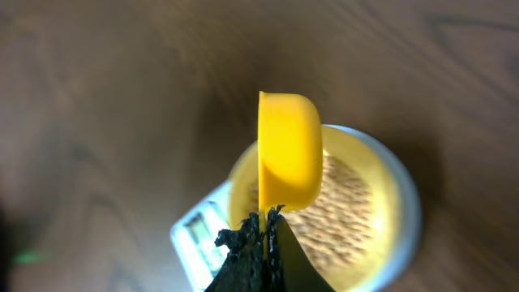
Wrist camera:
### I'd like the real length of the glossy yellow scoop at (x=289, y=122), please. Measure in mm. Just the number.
54

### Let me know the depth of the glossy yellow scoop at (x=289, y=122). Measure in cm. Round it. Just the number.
12

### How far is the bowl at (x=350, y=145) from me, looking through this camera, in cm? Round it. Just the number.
20

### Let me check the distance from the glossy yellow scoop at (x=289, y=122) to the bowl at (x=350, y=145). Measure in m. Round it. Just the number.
0.10

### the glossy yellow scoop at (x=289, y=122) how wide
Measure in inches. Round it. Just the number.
1

